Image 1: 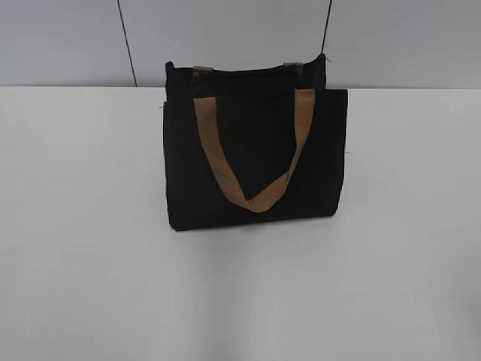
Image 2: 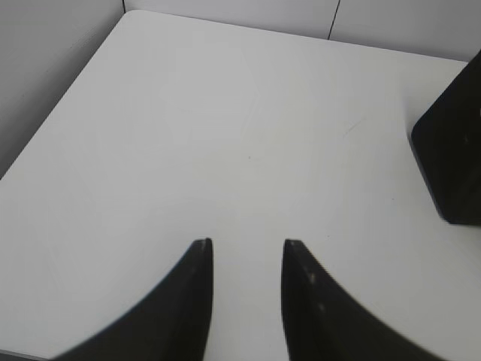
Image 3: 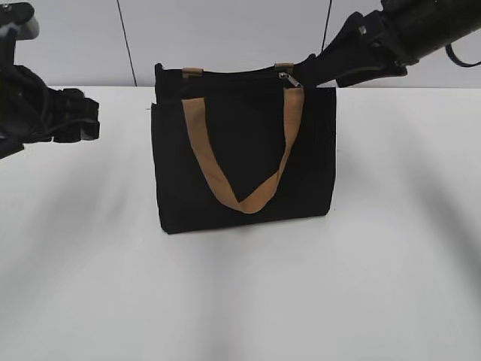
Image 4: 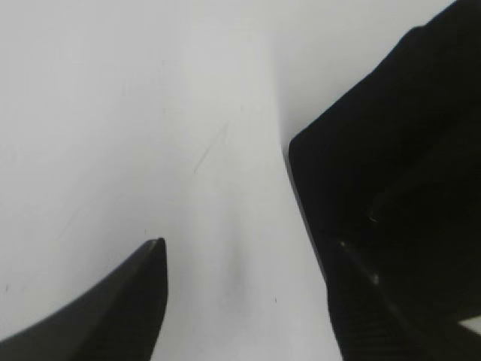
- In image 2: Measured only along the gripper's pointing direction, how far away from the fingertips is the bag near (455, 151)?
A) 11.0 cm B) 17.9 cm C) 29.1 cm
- C) 29.1 cm
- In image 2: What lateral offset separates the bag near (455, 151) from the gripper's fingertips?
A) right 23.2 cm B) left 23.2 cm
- A) right 23.2 cm
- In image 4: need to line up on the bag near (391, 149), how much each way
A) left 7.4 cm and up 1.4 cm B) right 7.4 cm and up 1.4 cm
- B) right 7.4 cm and up 1.4 cm
